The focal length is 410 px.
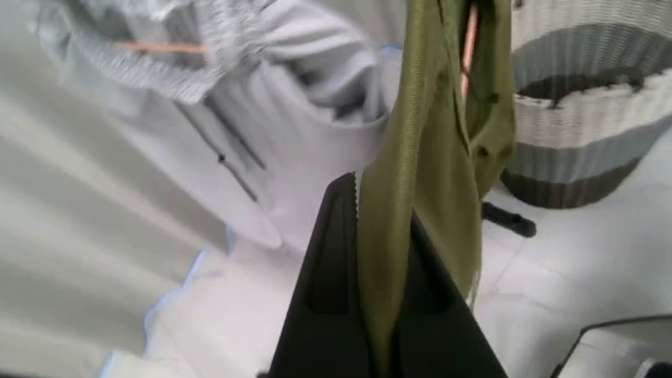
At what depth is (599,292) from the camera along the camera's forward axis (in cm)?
96.4

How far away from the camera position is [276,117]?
368 millimetres

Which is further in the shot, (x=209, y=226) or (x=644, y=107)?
(x=209, y=226)

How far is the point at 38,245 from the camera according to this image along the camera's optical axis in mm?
976

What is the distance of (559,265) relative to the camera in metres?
1.024

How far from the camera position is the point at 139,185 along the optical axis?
1080mm

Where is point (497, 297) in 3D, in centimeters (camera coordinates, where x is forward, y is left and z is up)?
(103.4, -40.7, -27.5)

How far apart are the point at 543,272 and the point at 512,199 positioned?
21.5 cm

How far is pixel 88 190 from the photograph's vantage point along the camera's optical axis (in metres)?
1.006

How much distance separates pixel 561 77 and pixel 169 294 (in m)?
1.357

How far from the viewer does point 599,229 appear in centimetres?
103.4

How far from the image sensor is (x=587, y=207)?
3.517 feet

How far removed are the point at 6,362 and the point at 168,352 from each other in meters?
0.409

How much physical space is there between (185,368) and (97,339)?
265mm

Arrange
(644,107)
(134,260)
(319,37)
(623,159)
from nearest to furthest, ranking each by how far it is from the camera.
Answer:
1. (319,37)
2. (644,107)
3. (623,159)
4. (134,260)

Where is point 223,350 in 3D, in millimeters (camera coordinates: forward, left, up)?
(1196, 336, -482)

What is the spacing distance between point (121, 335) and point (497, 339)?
1076 millimetres

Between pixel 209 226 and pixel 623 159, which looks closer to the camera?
pixel 623 159

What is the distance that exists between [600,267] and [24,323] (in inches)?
55.53

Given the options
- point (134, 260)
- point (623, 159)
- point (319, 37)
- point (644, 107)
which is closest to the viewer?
point (319, 37)

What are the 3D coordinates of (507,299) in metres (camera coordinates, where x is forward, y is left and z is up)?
(1.025, -0.429, -0.276)

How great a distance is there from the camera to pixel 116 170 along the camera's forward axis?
3.332 feet

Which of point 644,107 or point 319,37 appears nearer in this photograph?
point 319,37
